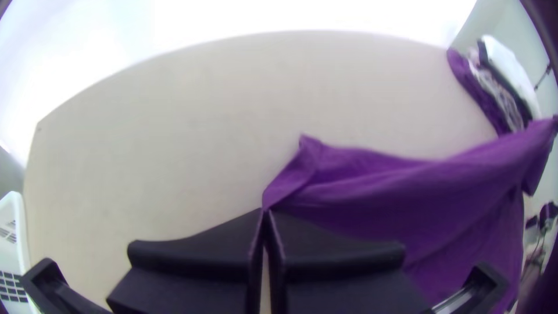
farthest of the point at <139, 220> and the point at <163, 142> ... point at <163, 142>
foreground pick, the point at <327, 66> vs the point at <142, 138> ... point at <142, 138>
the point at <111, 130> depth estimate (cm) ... 16.1
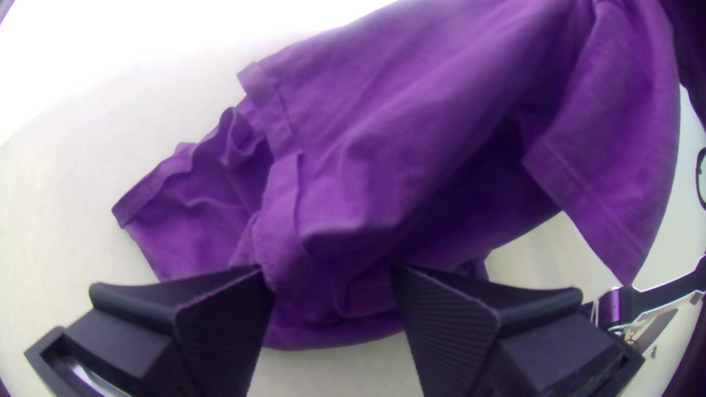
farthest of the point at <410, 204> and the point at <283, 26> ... point at <283, 26>
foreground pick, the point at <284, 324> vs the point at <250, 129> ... point at <284, 324>
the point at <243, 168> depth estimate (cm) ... 16.2
